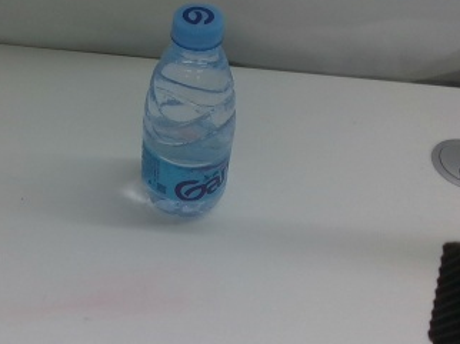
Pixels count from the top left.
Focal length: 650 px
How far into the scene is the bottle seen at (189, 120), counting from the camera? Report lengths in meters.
0.429 m.
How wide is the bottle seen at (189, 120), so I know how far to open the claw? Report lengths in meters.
I'd estimate 0.062 m.
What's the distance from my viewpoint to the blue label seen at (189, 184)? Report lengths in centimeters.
Around 45.9 cm.
